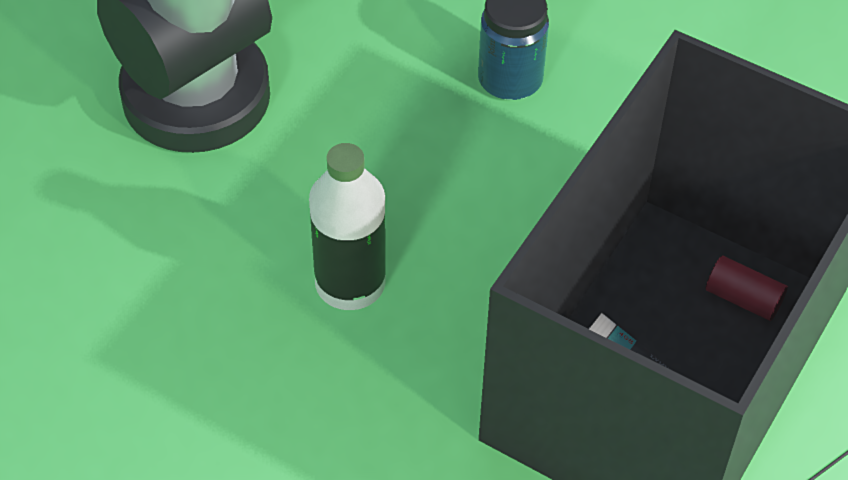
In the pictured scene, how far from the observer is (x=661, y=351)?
4.757 ft

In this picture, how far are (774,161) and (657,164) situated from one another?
0.121m

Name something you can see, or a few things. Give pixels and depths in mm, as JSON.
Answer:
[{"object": "bottle", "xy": [348, 231], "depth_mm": 1382}]

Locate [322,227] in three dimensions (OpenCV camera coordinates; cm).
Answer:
(-8.3, -1.0, 139.0)

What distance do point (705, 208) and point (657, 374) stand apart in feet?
1.167

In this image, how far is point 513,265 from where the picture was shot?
1.235 meters

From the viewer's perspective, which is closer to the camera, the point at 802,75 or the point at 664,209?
the point at 664,209

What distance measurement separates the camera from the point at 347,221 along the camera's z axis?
137.6cm

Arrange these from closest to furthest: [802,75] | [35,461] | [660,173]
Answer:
[35,461] < [660,173] < [802,75]

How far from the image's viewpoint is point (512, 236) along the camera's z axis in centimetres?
152.4

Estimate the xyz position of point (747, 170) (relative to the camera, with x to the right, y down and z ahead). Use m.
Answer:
(0.274, -0.059, 1.440)

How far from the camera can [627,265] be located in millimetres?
1503

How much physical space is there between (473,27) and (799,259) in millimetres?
406

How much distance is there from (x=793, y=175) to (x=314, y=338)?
1.399 feet

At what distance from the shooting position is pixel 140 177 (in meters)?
1.558

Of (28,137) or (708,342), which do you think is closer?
(708,342)

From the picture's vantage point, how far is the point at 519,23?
154.0cm

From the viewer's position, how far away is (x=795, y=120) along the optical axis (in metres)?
1.366
